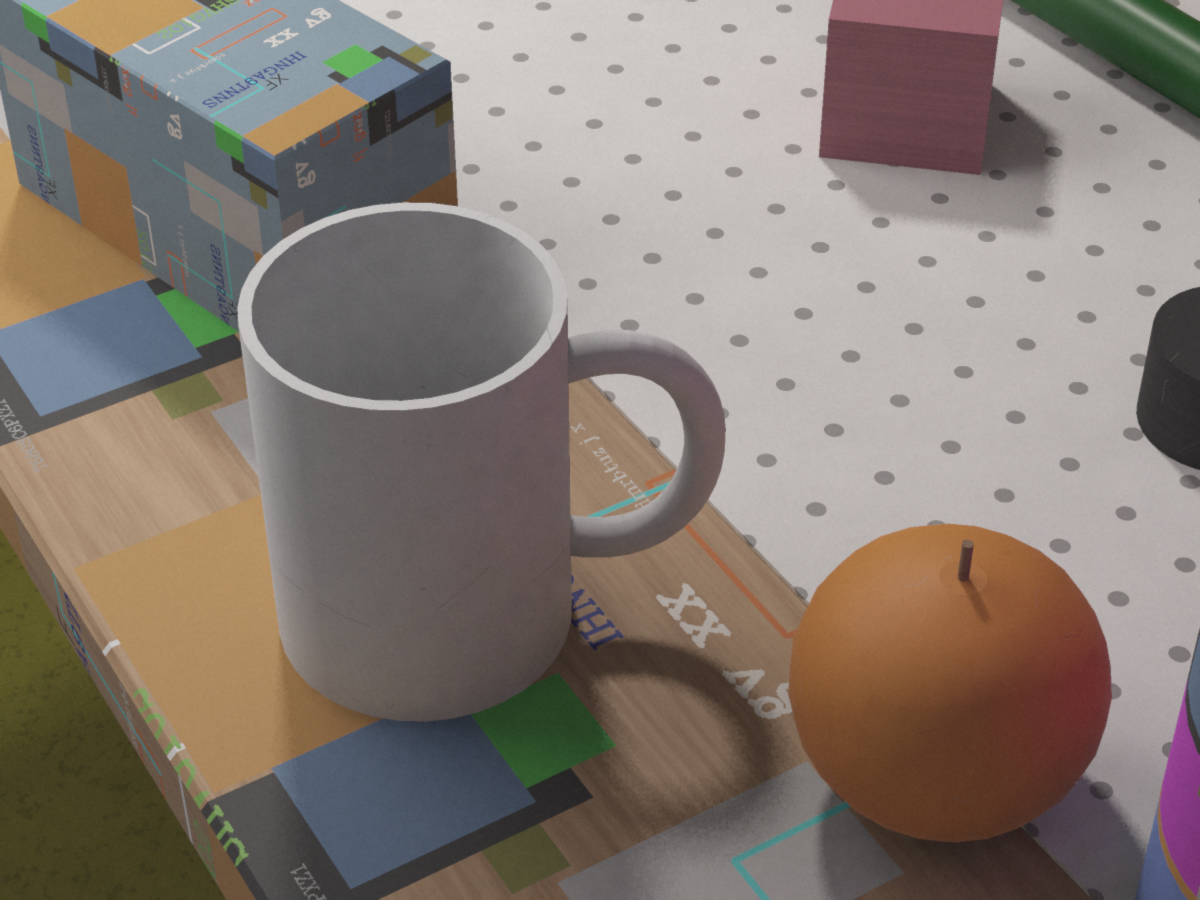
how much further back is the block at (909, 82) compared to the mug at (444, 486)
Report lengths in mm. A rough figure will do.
Roughly 191 mm.
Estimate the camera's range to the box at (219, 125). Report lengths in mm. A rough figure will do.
Roughly 630 mm.
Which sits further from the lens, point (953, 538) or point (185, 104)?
Point (185, 104).
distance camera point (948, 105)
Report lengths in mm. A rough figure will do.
Roughly 718 mm.
